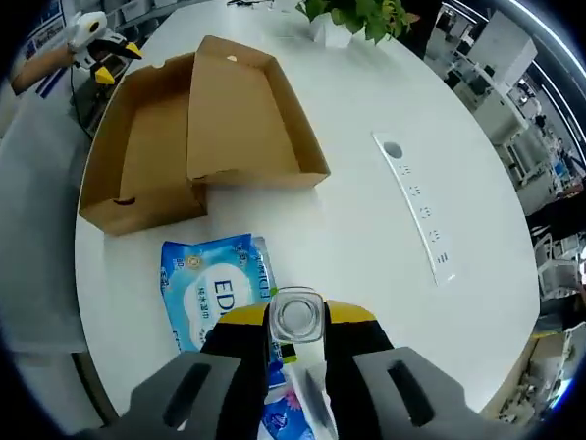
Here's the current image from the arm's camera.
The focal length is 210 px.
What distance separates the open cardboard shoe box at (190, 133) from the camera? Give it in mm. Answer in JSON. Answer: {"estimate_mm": 186}
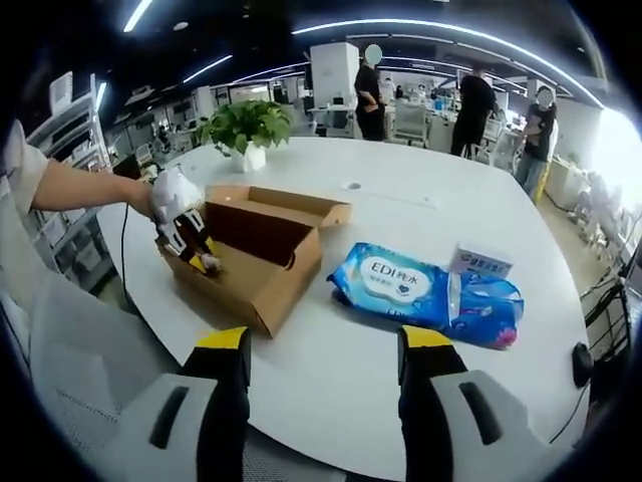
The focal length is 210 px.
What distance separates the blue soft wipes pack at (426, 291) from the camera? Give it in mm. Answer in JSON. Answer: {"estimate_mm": 269}
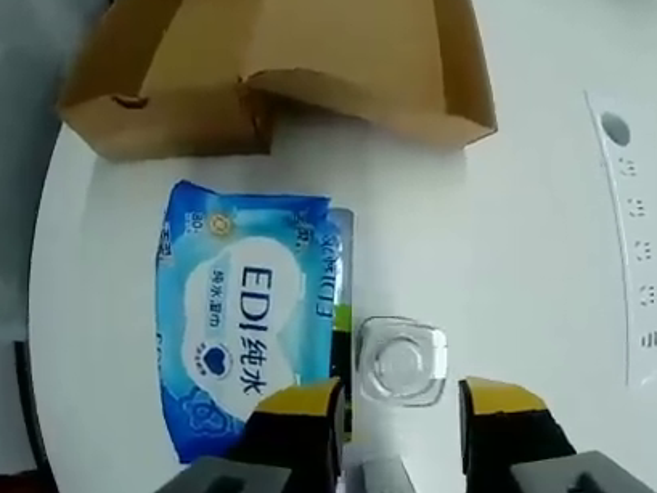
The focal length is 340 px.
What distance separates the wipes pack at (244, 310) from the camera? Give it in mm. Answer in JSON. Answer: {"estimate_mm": 190}
